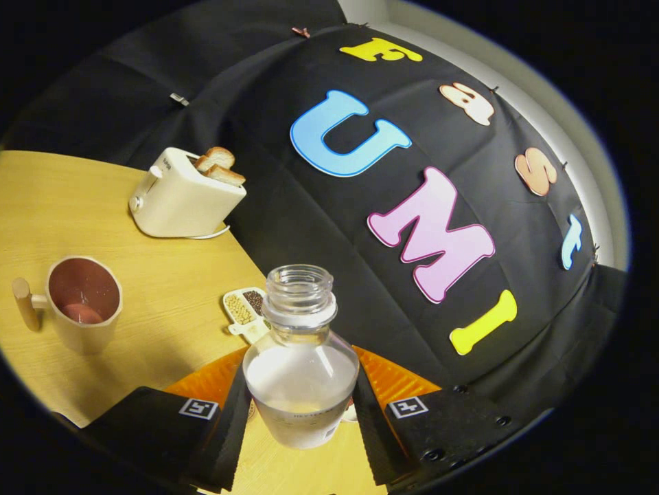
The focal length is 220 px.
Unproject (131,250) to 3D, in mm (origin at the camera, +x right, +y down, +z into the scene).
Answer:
(-339, 1, 277)

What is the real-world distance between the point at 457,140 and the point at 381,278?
58.6cm

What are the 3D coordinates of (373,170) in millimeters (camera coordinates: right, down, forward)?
(131, -257, 612)

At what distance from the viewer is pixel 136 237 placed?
1.008 ft

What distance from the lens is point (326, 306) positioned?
0.095 meters

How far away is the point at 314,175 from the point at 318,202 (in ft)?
0.310

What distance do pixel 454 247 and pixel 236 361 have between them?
0.663 meters

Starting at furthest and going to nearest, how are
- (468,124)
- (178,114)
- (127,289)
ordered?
(178,114), (468,124), (127,289)

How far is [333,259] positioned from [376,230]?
153 millimetres

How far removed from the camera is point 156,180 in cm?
29.4

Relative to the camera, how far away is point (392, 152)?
23.74 inches

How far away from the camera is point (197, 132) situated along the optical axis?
707mm

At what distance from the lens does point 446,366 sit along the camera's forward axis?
2.056 ft

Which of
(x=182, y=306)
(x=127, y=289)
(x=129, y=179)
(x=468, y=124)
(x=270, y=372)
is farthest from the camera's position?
(x=468, y=124)

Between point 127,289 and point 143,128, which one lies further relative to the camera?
point 143,128

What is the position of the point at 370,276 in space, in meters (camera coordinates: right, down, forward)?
(0.118, 0.092, 0.634)

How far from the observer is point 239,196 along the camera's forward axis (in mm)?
453

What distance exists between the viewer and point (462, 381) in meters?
0.622

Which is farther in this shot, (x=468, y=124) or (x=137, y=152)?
(x=137, y=152)

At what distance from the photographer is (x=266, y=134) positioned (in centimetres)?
64.4

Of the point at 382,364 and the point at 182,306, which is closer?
the point at 382,364

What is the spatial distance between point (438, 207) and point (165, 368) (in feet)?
2.428

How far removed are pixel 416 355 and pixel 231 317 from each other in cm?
60.8
